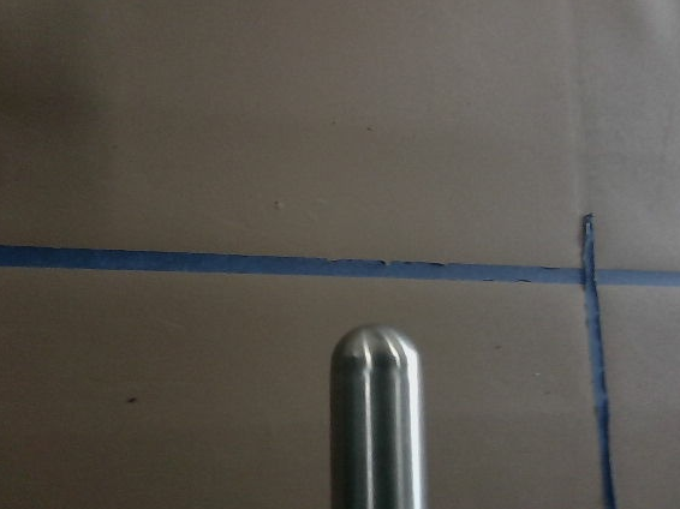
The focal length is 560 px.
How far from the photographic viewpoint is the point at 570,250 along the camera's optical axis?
344 mm

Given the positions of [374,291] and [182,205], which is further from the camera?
[374,291]

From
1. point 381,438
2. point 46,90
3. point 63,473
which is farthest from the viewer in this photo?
point 46,90

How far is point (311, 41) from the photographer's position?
317 millimetres

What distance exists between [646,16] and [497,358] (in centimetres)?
27.0

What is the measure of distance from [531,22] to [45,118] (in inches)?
11.62

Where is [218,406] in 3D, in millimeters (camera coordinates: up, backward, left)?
(-75, -275, 60)

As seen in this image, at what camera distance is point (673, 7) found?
401 mm

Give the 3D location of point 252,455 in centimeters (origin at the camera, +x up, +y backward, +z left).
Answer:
(-9.9, -27.6, 4.3)

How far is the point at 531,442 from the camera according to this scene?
0.32 meters

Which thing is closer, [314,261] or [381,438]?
[381,438]

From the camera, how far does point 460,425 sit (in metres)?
0.31

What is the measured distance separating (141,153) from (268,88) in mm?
77

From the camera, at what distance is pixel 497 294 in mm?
326

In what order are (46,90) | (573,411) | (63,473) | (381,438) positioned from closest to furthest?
(381,438) < (63,473) < (46,90) < (573,411)

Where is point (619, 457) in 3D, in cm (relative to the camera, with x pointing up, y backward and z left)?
(-12.1, -33.2, -16.6)

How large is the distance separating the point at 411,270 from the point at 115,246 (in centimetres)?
15.5

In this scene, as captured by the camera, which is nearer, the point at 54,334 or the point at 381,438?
the point at 381,438

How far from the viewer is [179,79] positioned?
293 mm

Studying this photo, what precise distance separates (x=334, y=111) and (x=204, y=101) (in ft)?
0.23

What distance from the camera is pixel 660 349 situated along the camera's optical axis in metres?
0.35

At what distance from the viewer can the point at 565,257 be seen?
0.34 meters

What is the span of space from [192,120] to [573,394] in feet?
0.87
